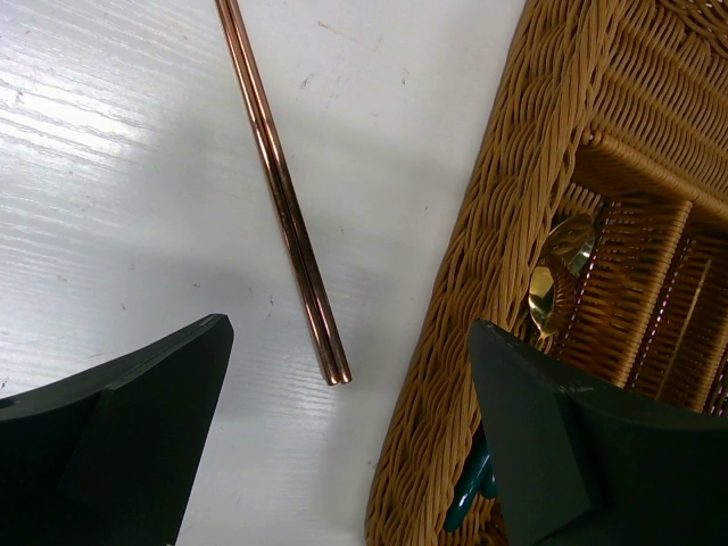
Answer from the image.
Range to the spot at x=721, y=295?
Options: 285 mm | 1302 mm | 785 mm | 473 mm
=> 285 mm
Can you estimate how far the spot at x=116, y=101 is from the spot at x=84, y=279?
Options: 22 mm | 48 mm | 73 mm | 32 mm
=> 73 mm
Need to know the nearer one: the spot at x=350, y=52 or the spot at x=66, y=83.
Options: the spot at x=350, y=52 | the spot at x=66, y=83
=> the spot at x=66, y=83
